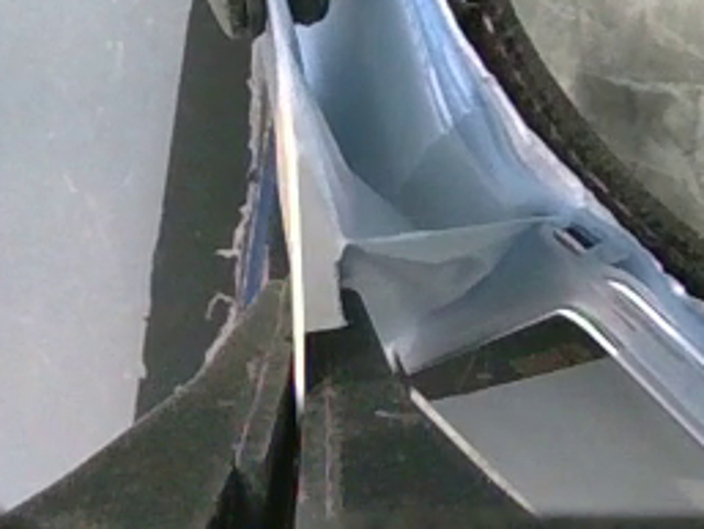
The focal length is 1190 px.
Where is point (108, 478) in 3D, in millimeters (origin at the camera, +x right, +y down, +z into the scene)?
(-18, 15, 88)

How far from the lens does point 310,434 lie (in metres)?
0.097

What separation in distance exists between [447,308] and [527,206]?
13 mm

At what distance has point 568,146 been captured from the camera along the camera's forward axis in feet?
0.343

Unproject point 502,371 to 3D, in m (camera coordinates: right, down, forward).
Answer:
(0.015, 0.010, 0.118)

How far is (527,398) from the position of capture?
120mm

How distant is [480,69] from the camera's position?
4.21 inches

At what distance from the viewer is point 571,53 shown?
236 millimetres

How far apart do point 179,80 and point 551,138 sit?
0.272m

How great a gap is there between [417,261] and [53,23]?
0.374 meters

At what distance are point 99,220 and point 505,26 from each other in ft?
1.029

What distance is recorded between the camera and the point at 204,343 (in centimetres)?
34.0

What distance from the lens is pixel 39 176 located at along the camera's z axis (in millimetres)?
456

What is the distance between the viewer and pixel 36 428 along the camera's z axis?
440mm

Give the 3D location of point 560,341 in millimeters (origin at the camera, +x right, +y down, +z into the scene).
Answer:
(20, 7, 113)

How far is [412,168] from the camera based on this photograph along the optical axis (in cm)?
11.4
